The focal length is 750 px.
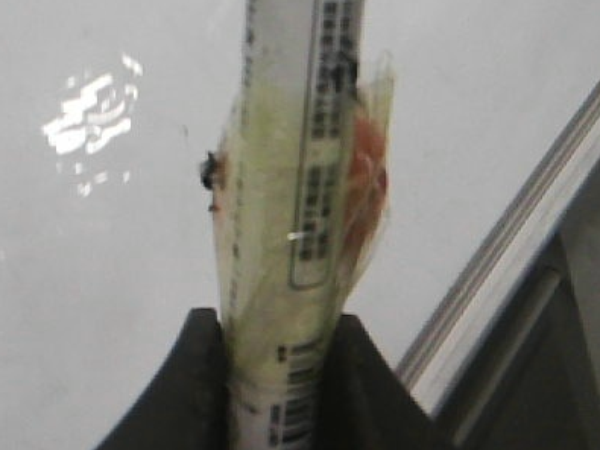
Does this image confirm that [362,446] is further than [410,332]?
No

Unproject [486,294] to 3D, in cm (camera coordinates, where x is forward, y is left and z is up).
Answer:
(26.9, -6.5, -2.4)

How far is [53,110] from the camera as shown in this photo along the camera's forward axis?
0.213 metres

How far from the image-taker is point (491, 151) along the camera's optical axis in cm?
27.8

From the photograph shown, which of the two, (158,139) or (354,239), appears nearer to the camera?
(354,239)

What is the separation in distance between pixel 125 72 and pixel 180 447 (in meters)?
0.165

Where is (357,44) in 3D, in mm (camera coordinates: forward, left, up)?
(88, -7, 22)

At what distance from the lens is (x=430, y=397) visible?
0.838ft

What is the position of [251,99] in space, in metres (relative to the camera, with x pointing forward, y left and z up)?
(0.090, 0.006, 0.015)

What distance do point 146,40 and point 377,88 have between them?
81mm

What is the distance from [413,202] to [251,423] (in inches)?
6.55

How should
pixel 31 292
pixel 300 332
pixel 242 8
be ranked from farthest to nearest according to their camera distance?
pixel 242 8 → pixel 31 292 → pixel 300 332

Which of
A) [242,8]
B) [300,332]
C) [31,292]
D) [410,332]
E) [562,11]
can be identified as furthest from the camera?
[562,11]

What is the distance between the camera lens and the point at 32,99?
0.211 metres

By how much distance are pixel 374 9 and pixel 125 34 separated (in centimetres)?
8.9

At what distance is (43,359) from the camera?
0.210m

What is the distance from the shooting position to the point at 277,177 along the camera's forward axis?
9.2cm

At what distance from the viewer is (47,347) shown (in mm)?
211

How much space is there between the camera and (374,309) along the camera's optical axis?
10.01 inches

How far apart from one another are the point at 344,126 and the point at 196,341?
0.035m

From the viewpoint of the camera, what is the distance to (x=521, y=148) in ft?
0.930

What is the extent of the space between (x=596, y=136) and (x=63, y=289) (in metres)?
0.207
